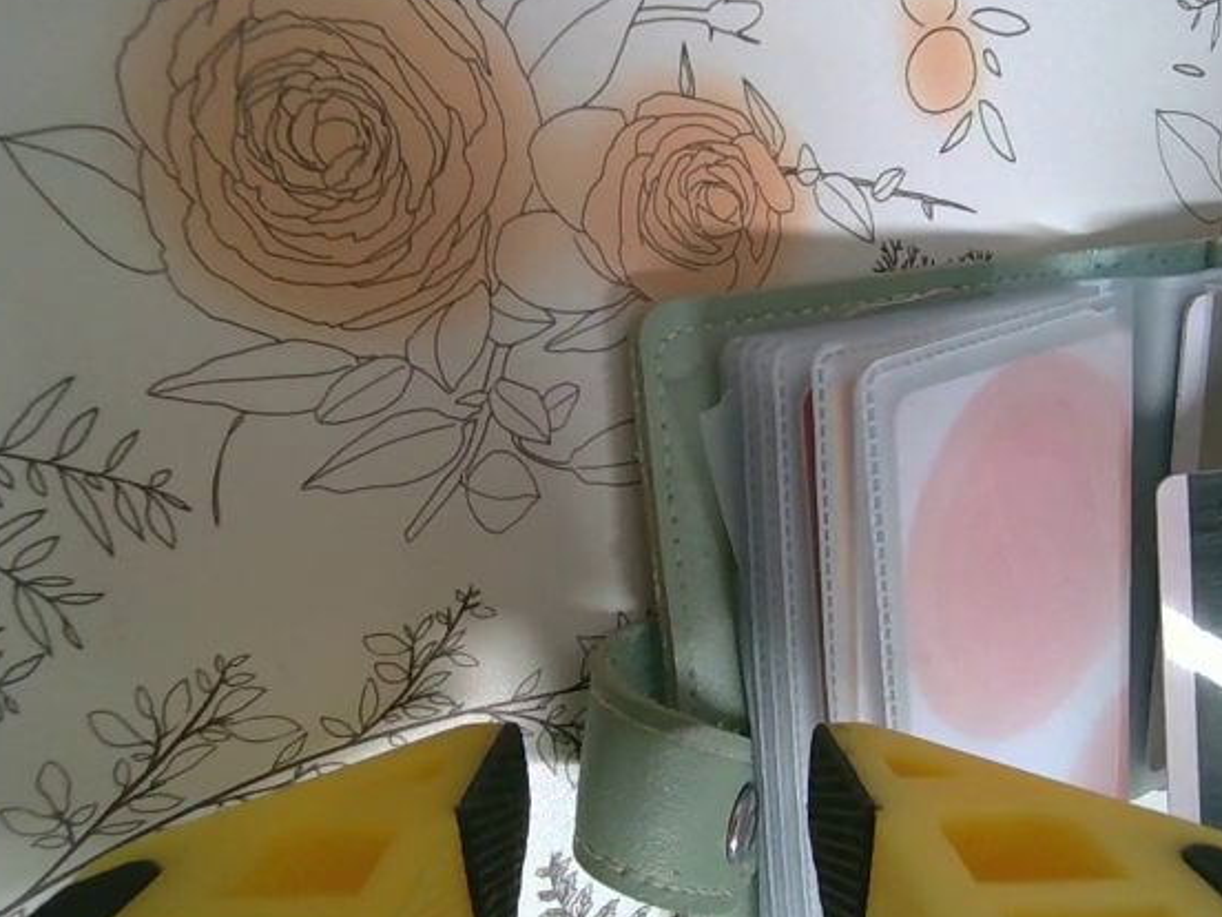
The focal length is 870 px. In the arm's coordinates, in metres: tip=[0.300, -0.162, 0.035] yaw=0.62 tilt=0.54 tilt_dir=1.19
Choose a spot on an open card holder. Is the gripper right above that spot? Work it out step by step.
Open card holder: at (678, 534)
Where the gripper would land: (636, 730)
Error right in the picture ~ 0.011 m
Error up in the picture ~ 0.019 m
Picture right, in the arm's axes = (cos(yaw), sin(yaw)) = (cos(0.62), sin(0.62)) = (0.814, 0.581)
Picture up, in the arm's axes = (-sin(yaw), cos(yaw)) = (-0.581, 0.814)
Move = error right * picture right + error up * picture up = 0.011 * (0.814, 0.581) + 0.019 * (-0.581, 0.814) = (-0.002, 0.022) m
Goal = tip + move = (0.300, -0.162) + (-0.002, 0.022) = (0.298, -0.140) m
Length of the move = sqrt((-0.002)**2 + 0.022**2) = 0.022 m
Lined up (within 0.02 m)? 0.022 >= 0.02, so no
